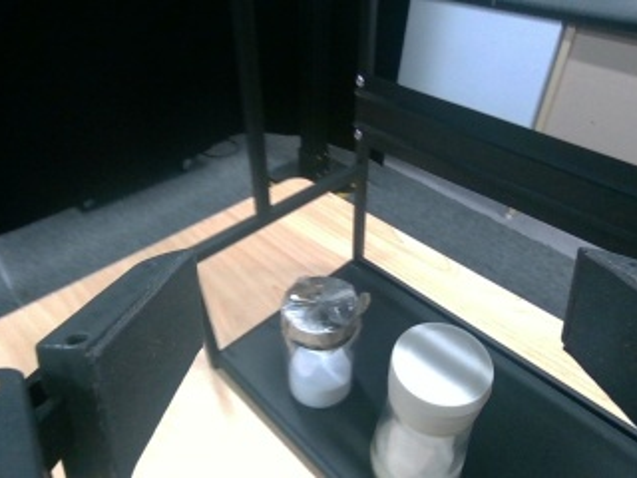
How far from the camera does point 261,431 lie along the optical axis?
0.374m

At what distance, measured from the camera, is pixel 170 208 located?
5.602 ft

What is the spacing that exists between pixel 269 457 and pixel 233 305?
0.599 ft

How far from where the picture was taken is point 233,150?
2051 millimetres

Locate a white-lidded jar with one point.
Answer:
[436, 393]

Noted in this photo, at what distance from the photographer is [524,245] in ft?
5.092

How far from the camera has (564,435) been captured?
34.5cm

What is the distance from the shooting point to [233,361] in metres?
0.422

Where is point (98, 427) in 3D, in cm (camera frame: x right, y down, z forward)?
(-3.1, 2.7, 6.4)

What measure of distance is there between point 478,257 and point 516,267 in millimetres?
130

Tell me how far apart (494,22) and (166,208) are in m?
1.338

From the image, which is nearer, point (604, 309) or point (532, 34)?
point (604, 309)

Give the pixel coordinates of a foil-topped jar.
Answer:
(323, 337)

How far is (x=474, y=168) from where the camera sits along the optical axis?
0.327 m

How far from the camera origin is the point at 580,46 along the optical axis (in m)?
1.233

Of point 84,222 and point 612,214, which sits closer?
point 612,214

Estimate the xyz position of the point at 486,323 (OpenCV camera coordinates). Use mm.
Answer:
(183, 92, 459)

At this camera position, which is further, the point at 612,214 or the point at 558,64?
the point at 558,64

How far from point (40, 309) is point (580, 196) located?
21.35 inches
